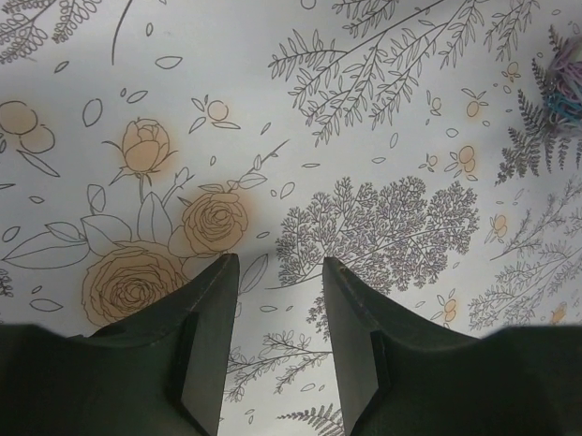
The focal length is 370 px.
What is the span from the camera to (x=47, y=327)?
0.433 feet

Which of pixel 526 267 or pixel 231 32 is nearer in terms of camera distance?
pixel 231 32

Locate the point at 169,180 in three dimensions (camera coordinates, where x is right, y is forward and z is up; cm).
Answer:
(-4.6, 13.7, 1.4)

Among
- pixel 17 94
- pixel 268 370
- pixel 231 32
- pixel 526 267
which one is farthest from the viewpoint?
pixel 526 267

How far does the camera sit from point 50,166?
11.9 cm

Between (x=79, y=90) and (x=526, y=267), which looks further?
(x=526, y=267)

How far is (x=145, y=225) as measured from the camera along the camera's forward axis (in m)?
0.137

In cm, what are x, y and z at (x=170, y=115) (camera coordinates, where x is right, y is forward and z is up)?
(-4.3, 13.1, 3.7)

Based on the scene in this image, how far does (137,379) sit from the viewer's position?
0.049m

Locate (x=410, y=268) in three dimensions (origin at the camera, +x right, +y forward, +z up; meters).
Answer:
(0.067, 0.208, -0.029)

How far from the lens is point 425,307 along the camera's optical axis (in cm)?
22.3

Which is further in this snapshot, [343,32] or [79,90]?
[343,32]

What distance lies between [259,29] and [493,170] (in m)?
0.159

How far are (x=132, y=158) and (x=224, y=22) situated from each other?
0.059m

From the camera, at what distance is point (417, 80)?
0.572 feet

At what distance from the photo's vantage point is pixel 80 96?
0.384 ft

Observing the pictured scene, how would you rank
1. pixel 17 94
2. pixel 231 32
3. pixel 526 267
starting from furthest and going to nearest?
pixel 526 267, pixel 231 32, pixel 17 94

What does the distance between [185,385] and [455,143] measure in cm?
18.1

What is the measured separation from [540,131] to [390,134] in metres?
0.117

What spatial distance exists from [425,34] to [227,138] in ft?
0.347

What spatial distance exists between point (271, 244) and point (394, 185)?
0.070 m

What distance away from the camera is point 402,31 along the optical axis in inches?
6.43

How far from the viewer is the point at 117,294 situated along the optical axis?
140mm
